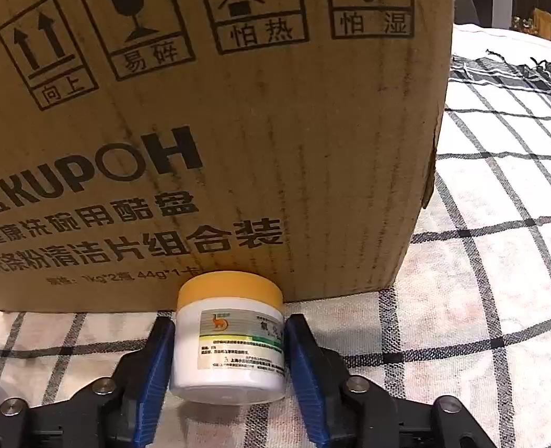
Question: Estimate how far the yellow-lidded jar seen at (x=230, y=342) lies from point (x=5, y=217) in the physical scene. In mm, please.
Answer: 88 mm.

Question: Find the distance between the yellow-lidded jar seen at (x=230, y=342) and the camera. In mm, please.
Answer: 92 mm.

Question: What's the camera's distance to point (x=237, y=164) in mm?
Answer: 76 mm.

